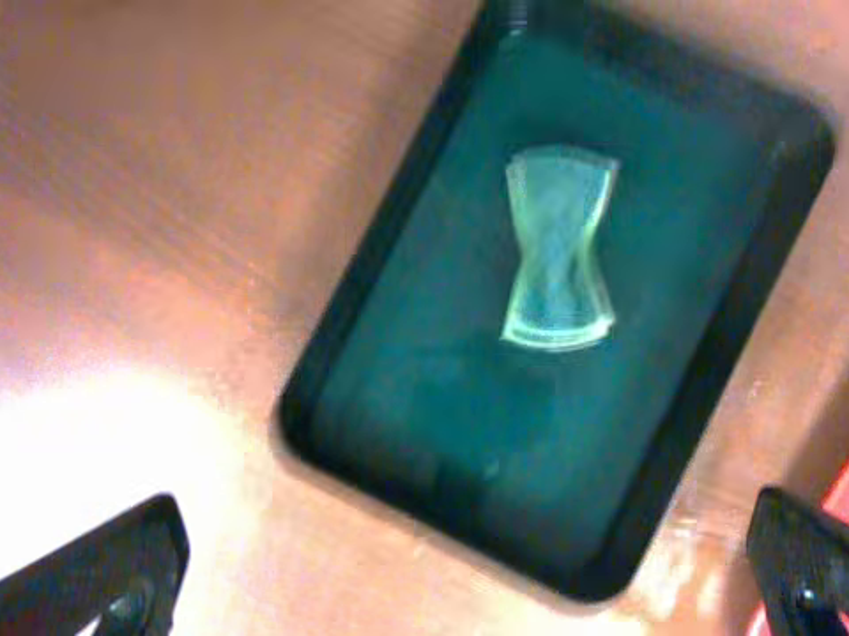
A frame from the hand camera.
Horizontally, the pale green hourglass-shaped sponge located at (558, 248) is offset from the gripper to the right.
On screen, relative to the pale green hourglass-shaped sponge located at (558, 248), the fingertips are lower.
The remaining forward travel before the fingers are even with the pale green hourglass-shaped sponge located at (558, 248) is 8.0 in.
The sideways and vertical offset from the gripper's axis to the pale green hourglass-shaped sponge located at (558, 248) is 1.7 in right and 0.9 in down.
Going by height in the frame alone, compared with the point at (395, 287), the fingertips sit lower.
